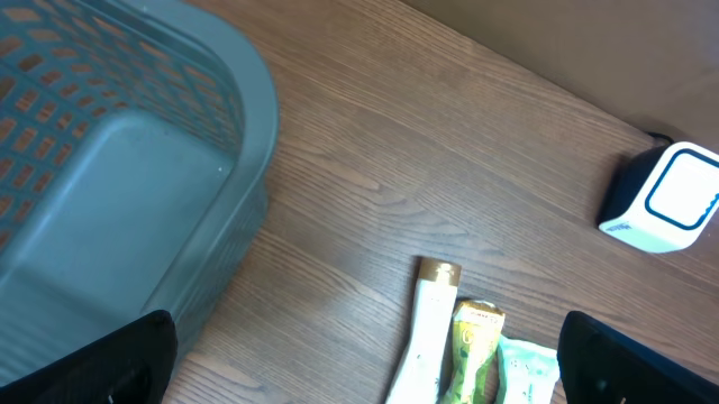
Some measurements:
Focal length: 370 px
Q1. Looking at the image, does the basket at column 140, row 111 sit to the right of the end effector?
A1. No.

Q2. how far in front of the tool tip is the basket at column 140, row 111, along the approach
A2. 0.363 meters.

